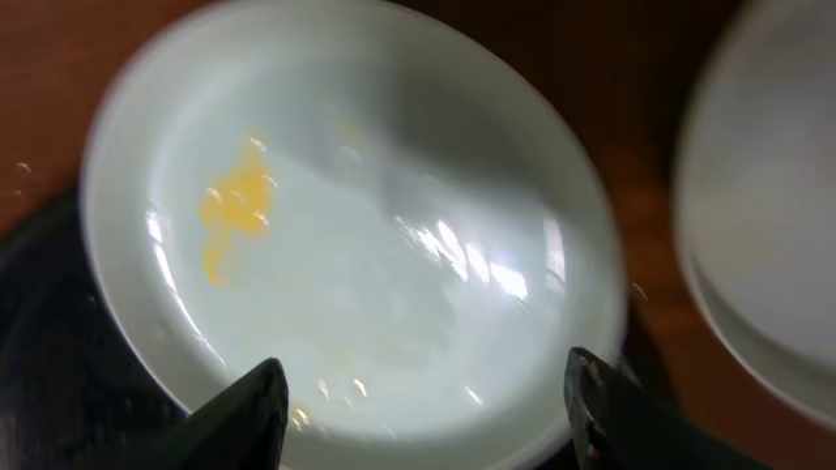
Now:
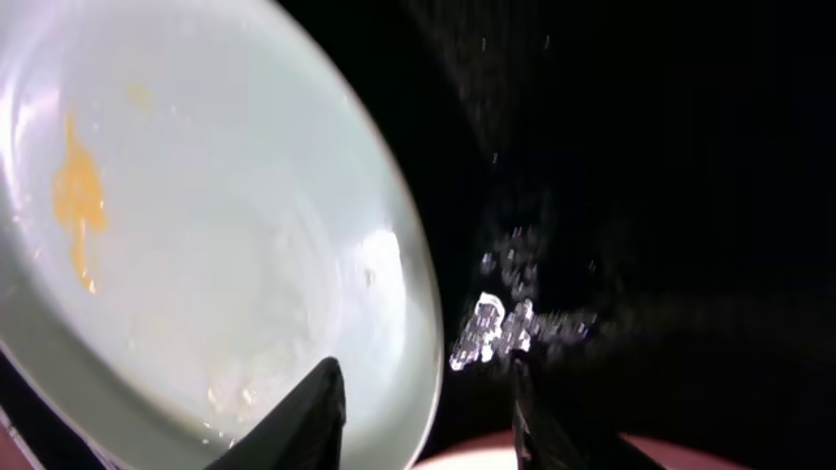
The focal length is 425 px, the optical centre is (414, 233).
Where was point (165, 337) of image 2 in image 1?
out of view
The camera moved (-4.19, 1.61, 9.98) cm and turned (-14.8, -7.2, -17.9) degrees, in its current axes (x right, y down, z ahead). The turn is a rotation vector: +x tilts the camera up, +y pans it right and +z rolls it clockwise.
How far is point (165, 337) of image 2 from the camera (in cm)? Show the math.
Same point in image 1: out of view, so can't triangulate
Depth by eye ≈ 15.7 cm
